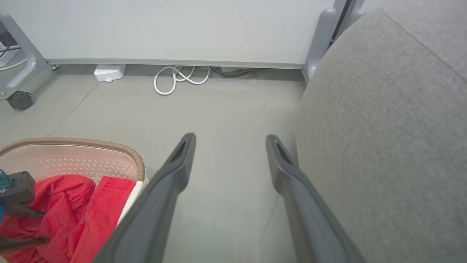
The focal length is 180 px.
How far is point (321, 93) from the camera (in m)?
0.24
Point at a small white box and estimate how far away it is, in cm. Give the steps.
Pixel: (110, 71)
Endpoints: (93, 73), (123, 73)
Size in pixels = 123 - 93 = 30 px
Actual size ~ 10.3 cm
Depth = focal length * actual size / size in pixels = 180 * 10.3 / 30 = 61.8 cm
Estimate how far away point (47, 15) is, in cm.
49.3
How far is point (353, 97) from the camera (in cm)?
17.6
